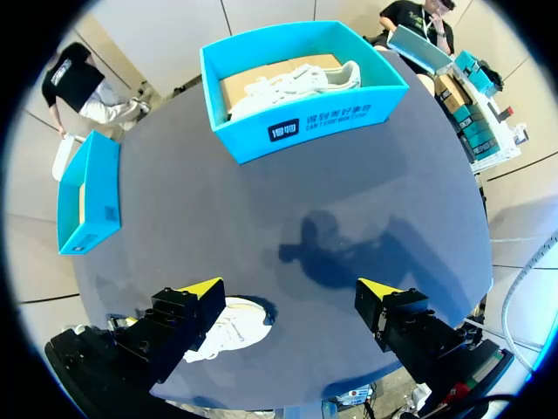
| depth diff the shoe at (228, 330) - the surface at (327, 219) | -93 mm |
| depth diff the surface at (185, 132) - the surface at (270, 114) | 139 mm |
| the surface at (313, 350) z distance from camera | 322 mm |
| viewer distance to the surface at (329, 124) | 326 mm |
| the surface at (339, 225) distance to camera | 352 mm |
